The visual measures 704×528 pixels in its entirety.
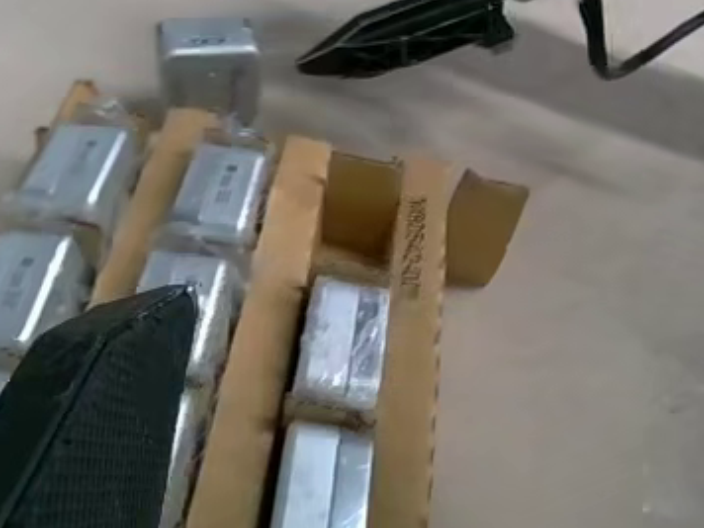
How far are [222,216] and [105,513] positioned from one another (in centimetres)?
16.6

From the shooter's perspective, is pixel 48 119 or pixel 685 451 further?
pixel 48 119

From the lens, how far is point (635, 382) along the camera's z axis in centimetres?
27.1

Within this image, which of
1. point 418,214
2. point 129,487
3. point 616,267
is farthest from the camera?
point 616,267

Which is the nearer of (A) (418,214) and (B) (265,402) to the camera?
(B) (265,402)

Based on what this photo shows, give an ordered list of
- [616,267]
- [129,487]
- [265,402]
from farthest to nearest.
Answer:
[616,267], [265,402], [129,487]

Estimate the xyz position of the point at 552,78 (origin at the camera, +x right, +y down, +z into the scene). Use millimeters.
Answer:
(97, -90, 374)

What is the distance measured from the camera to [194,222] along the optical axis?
0.759 ft

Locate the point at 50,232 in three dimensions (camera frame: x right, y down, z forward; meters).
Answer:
(-0.085, -0.009, 0.226)

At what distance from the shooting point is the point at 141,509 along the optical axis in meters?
0.084

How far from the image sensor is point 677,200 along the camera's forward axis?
0.334 meters

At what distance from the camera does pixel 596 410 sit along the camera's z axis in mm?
262

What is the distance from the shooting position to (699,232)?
1.061ft

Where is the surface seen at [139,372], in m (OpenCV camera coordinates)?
(-0.023, 0.012, 0.084)

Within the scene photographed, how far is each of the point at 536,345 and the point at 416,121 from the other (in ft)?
0.386

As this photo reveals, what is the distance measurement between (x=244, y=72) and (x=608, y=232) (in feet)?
0.529

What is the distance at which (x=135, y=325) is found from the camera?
84mm

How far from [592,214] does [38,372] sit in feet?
0.922

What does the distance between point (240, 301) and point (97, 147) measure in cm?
7.2

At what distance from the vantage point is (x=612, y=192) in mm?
331

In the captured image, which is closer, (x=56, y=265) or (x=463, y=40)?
(x=56, y=265)

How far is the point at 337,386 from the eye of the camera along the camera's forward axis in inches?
8.08

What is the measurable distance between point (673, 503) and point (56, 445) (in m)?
0.228
